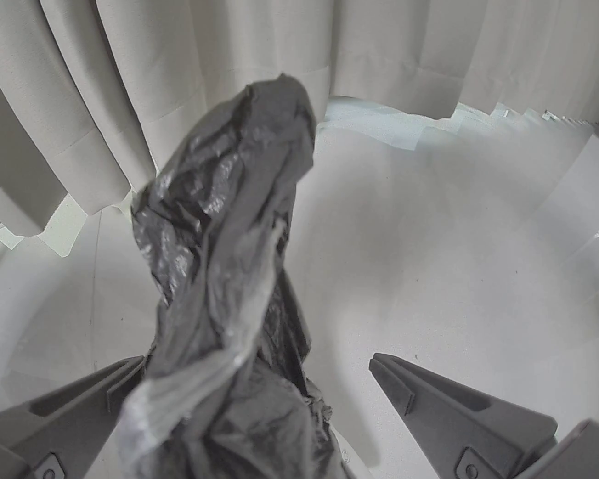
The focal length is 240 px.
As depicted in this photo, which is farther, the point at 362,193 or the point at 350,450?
the point at 362,193

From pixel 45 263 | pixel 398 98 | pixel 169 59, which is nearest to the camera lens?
pixel 169 59

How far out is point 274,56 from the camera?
232 mm

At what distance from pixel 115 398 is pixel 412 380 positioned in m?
0.098

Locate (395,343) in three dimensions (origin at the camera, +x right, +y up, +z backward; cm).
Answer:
(8.0, -8.3, -18.1)

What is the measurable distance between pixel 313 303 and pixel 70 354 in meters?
0.230

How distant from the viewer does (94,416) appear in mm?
43

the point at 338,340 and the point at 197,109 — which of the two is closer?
the point at 338,340

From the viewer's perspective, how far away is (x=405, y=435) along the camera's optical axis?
13.9 cm

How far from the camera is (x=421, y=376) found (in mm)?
70

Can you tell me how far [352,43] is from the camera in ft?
0.968

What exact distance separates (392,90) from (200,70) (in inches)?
11.38

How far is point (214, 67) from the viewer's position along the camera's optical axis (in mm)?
237

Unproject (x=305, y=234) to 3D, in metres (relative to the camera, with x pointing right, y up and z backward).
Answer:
(0.006, 0.005, -0.237)

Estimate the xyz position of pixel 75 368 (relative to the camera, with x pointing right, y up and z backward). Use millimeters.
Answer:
(-192, -117, -135)

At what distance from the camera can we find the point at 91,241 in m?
0.213

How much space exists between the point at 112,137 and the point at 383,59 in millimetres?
376

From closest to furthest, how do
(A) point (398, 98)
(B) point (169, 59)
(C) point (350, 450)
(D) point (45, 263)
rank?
1. (C) point (350, 450)
2. (B) point (169, 59)
3. (D) point (45, 263)
4. (A) point (398, 98)

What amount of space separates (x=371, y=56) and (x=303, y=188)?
24.5cm

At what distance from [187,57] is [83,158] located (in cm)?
14.0

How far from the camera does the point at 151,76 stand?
148 millimetres

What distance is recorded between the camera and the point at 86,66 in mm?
109

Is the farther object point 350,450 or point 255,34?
point 255,34
